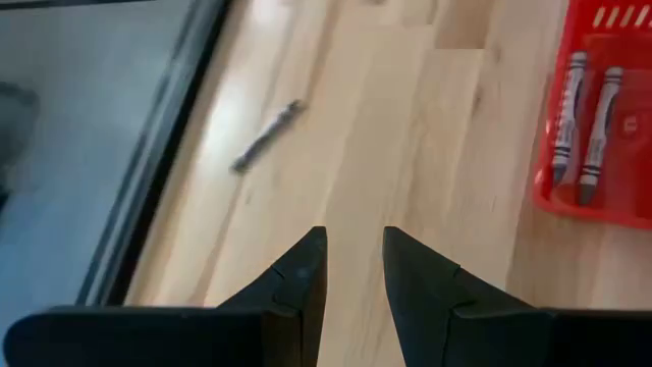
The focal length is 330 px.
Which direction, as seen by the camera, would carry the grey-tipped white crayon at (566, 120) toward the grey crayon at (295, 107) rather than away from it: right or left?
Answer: Left
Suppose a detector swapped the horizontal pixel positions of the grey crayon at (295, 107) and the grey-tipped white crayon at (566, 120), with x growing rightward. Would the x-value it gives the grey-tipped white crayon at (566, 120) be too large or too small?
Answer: Too small
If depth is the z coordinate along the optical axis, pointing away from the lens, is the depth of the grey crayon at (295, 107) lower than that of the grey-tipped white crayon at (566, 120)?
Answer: No
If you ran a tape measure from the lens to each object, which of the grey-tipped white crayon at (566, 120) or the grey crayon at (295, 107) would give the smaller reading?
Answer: The grey-tipped white crayon
